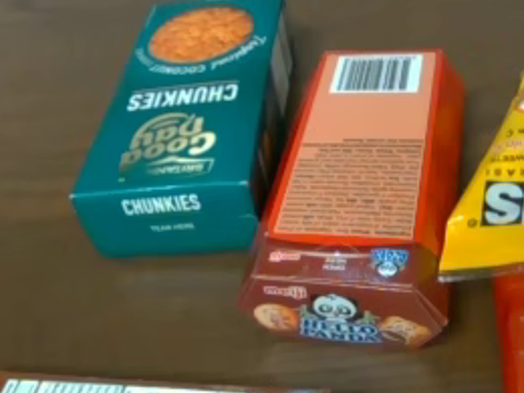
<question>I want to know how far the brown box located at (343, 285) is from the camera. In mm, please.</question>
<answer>232 mm</answer>
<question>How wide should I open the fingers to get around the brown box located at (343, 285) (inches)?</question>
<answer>2.7 in</answer>
